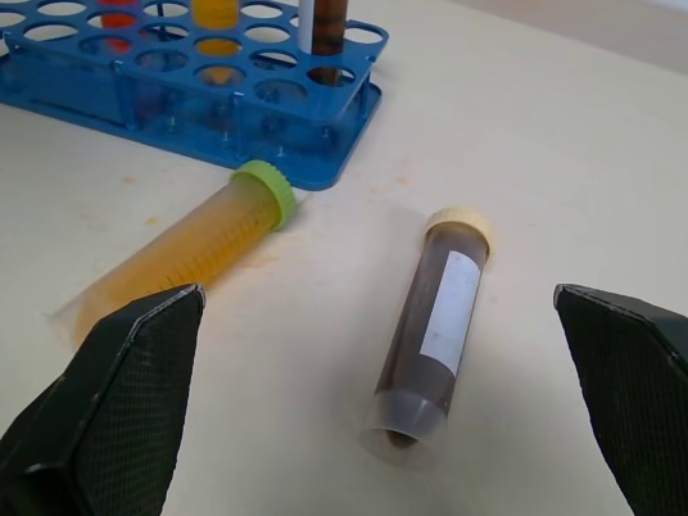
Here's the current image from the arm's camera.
Pixel column 103, row 404 sits 0.060m from the camera.
From the lens, pixel column 71, row 232 is about 0.244m away.
In camera coordinates, pixel column 155, row 479 has a depth of 0.073m.
